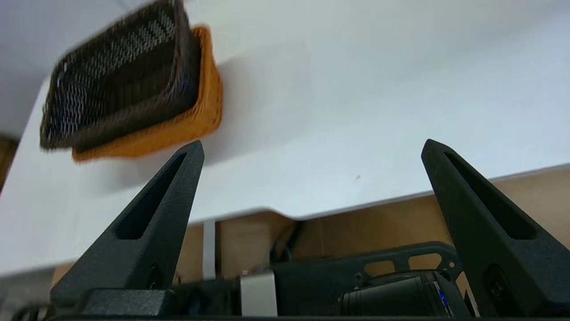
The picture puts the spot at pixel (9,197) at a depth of 28.3 inches.
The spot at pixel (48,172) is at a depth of 26.9 inches.
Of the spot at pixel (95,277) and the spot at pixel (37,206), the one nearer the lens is the spot at pixel (95,277).
